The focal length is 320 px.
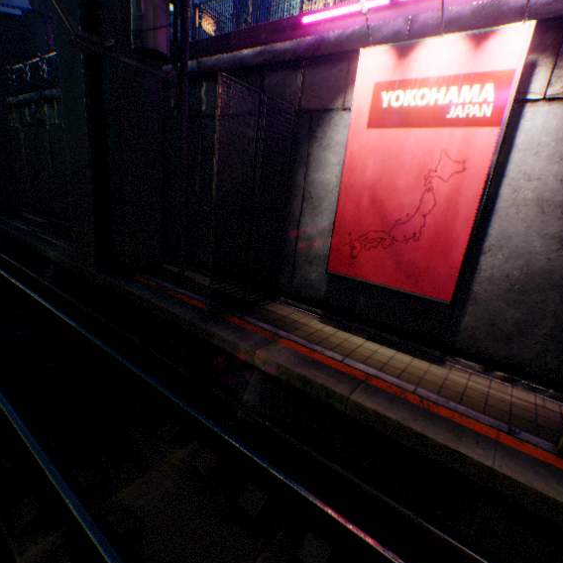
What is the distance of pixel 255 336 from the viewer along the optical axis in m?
6.73

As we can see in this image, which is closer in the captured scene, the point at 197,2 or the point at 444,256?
the point at 444,256

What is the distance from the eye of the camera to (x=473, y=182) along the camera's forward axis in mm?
5367

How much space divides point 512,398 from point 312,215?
18.5 feet

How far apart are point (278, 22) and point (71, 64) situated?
558 cm

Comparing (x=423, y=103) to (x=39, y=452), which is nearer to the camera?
(x=39, y=452)

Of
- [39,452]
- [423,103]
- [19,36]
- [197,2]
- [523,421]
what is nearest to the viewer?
[39,452]

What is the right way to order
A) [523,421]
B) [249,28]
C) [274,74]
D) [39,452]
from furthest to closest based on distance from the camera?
[249,28] > [274,74] > [523,421] > [39,452]

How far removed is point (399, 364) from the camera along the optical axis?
620 centimetres

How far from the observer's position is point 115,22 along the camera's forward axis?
8.11m

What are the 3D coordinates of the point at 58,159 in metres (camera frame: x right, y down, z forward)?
(-11.35, -6.23, 16.58)

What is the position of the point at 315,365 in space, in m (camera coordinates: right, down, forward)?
(0.65, 1.56, 5.84)

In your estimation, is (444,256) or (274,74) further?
(274,74)

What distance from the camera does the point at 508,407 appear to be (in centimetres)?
514

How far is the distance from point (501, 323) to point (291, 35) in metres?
8.19

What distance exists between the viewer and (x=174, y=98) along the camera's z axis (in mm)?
8215

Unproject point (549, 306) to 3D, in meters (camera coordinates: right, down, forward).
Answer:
(4.71, 0.45, 5.50)

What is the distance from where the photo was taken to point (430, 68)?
5.51 meters

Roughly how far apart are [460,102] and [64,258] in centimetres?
1214

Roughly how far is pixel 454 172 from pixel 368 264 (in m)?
2.24

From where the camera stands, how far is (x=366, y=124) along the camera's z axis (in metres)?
6.30

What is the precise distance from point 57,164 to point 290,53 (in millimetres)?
14926

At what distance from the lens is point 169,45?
7407mm
